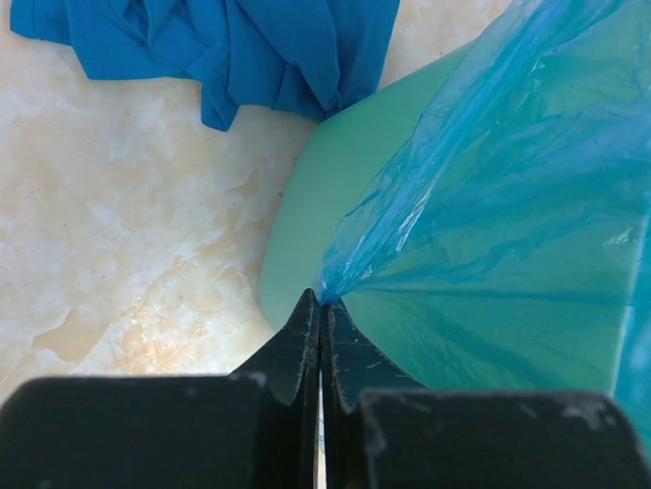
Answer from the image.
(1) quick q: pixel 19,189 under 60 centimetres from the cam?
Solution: yes
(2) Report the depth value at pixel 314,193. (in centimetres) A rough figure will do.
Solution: Somewhere near 29 centimetres.
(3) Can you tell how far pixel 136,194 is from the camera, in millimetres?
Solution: Maybe 282 millimetres.
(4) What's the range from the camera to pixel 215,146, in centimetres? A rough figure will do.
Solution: I'd say 30 centimetres.
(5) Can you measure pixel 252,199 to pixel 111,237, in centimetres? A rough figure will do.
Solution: My estimate is 10 centimetres.
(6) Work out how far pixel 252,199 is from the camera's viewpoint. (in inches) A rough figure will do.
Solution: Its depth is about 12 inches.
